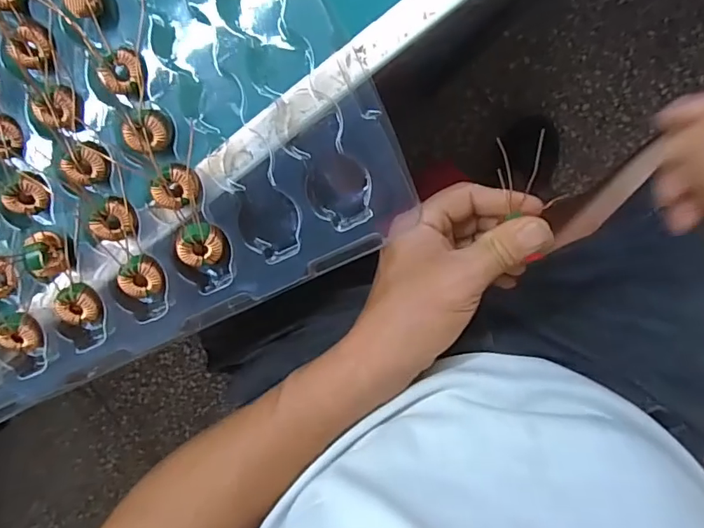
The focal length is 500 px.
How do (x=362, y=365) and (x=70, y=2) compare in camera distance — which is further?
(x=362, y=365)

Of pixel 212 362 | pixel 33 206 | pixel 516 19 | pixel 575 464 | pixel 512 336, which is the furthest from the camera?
pixel 516 19

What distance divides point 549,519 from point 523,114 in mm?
807

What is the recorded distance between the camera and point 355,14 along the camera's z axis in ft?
0.784

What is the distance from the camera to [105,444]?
107.4cm

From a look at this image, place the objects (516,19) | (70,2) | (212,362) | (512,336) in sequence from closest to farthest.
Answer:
(70,2), (512,336), (212,362), (516,19)

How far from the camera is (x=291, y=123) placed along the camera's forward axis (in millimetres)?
244

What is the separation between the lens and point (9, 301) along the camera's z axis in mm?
253

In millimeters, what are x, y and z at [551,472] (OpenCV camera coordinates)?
(100, 104, 274)

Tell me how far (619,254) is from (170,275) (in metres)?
0.351

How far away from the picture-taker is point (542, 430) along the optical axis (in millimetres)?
299

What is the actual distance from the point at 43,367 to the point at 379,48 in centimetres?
23.8

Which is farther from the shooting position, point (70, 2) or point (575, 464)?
point (575, 464)

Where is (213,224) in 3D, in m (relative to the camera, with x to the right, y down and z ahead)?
(-0.068, -0.020, 0.240)

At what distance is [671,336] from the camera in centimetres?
37.8

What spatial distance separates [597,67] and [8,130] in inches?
37.10

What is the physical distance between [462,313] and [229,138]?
16.3cm

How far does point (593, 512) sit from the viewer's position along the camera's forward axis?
9.85 inches

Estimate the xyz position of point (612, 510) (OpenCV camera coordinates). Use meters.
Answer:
(0.118, 0.111, 0.249)

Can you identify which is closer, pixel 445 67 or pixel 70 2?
pixel 70 2

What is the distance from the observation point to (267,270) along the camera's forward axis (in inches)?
9.46

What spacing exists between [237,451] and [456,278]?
16.6 centimetres

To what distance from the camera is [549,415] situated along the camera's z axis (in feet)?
1.010
